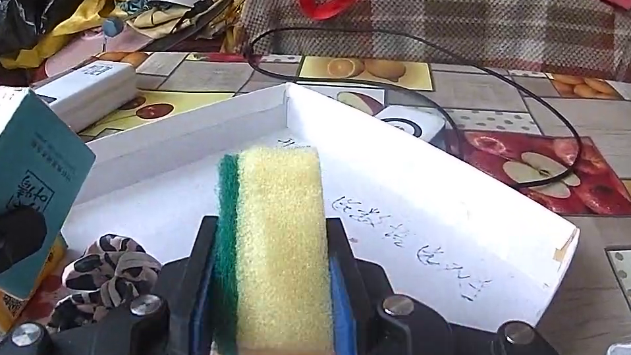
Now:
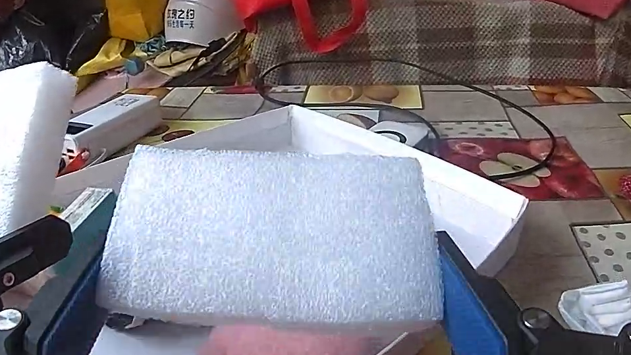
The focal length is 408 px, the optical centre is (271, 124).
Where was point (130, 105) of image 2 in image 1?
[101, 74]
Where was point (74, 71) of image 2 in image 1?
[49, 32]
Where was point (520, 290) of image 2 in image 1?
[558, 337]
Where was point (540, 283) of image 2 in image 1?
[578, 326]
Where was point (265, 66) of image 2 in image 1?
[255, 31]
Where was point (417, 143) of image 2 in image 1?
[433, 138]
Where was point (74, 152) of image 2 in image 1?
hidden
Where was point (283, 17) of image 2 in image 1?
out of view
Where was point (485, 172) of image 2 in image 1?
[511, 178]
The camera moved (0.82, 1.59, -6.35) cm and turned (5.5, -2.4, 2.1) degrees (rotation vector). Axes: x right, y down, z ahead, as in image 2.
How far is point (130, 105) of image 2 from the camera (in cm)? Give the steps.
Match in image 1: (101, 74)
Lens distortion: too large to triangulate
Depth by eye ≈ 48.5 cm
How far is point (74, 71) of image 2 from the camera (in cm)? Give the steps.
Match in image 1: (49, 32)
Lens distortion: too large to triangulate
Depth by eye ≈ 89.4 cm
